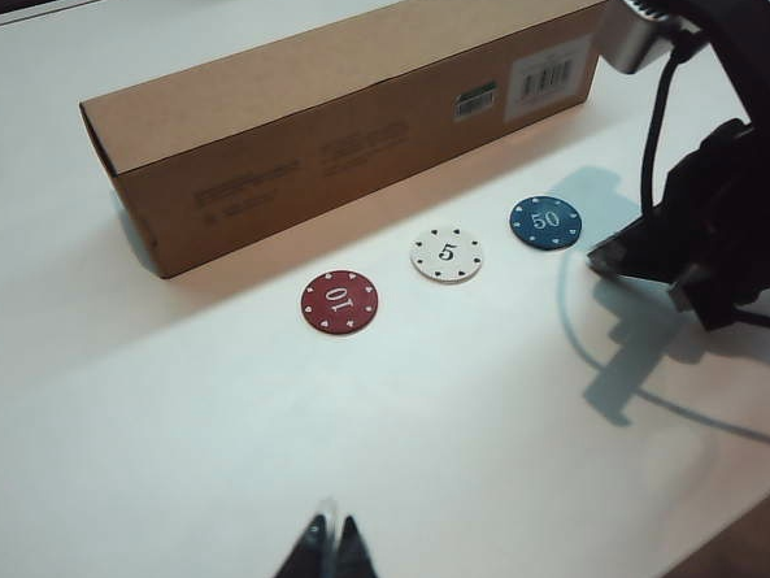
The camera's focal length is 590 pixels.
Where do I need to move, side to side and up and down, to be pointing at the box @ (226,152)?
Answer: left 6.7 cm, then up 0.9 cm
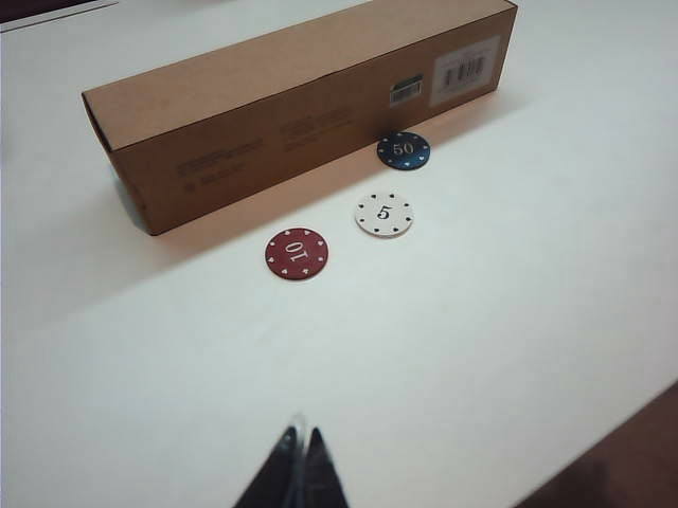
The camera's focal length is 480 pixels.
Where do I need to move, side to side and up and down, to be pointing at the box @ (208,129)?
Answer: left 7.1 cm, then up 1.0 cm
